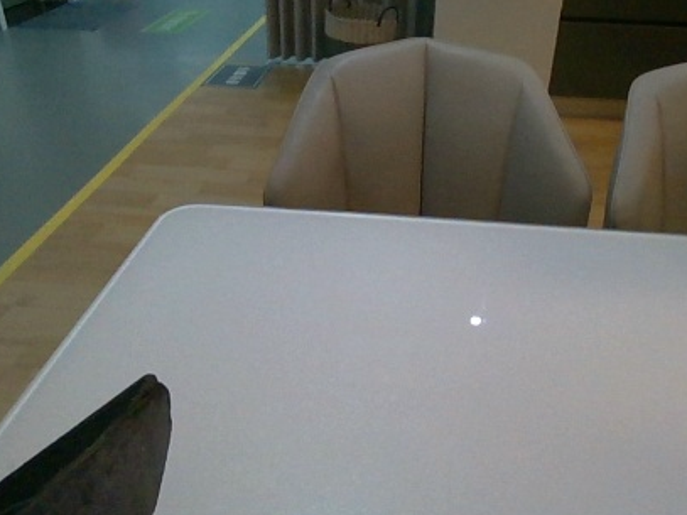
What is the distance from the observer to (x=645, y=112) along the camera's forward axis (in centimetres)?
87.1

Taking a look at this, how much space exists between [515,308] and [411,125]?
344 millimetres

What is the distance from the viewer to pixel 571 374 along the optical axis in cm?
61.1

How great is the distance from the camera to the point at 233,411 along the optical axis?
569 millimetres

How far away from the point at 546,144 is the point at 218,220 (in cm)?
44.2

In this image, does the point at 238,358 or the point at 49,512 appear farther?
the point at 238,358

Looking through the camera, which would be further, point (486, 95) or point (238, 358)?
point (486, 95)

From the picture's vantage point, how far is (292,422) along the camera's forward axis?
55.7 centimetres

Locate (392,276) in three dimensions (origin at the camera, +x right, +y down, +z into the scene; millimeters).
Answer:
(57, 21, 767)

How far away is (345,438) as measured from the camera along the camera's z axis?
54.3 centimetres

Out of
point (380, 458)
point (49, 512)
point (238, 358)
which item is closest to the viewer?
point (49, 512)

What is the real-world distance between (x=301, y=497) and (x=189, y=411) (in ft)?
0.438

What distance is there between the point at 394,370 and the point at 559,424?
15.2cm

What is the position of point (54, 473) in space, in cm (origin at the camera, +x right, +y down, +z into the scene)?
(-3.2, 2.4, 7.7)

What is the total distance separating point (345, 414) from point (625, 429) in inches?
9.25

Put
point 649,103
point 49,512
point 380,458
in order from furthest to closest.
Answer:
point 649,103 → point 380,458 → point 49,512

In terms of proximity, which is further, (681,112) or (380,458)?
(681,112)

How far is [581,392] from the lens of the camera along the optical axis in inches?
23.16

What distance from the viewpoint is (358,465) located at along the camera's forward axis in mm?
518

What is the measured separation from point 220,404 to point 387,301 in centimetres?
21.8

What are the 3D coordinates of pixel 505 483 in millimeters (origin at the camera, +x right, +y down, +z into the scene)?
(122, 171, 500)

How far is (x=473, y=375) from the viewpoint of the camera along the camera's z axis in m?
0.609

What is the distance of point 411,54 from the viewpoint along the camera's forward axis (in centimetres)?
92.4
